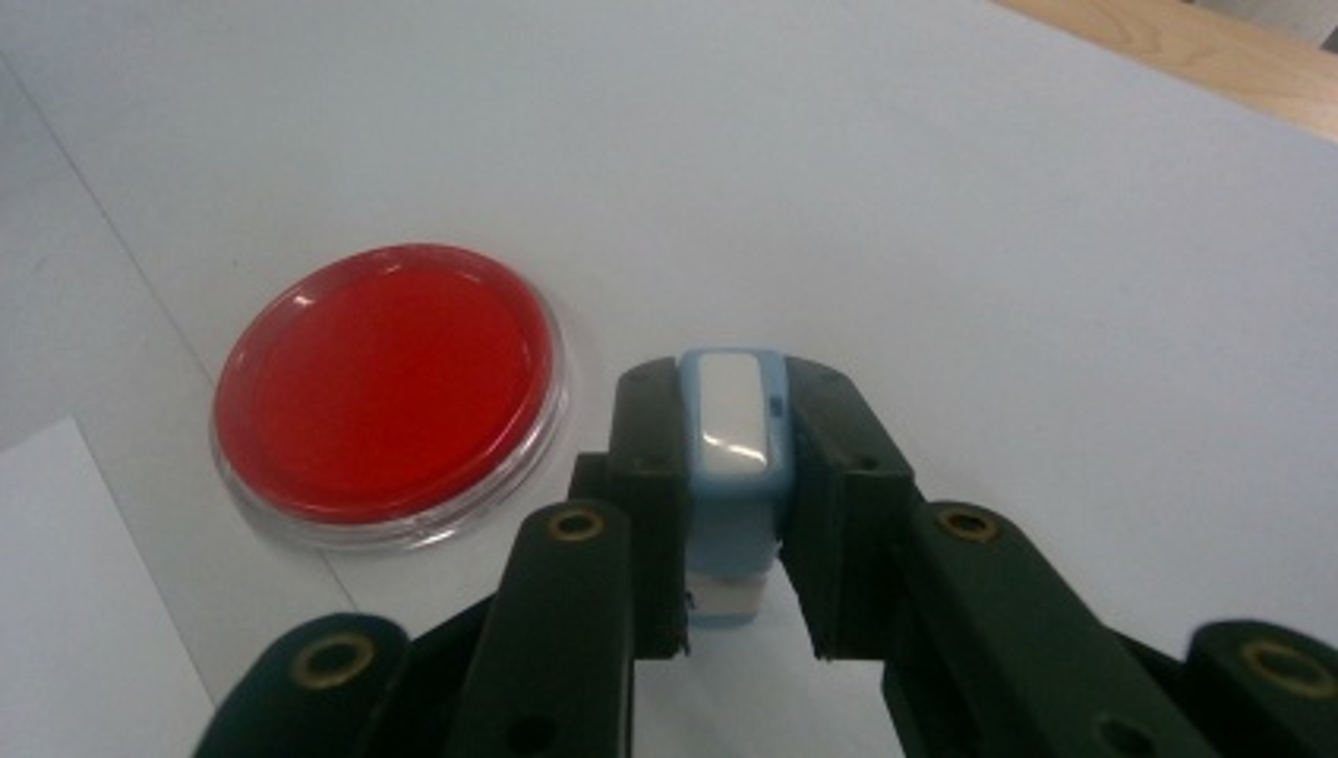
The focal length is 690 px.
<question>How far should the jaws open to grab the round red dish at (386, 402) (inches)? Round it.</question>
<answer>3 in</answer>
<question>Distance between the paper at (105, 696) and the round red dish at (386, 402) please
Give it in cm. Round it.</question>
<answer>8 cm</answer>
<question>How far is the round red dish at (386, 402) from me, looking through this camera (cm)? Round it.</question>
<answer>15 cm</answer>
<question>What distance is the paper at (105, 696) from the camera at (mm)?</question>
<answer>133 mm</answer>
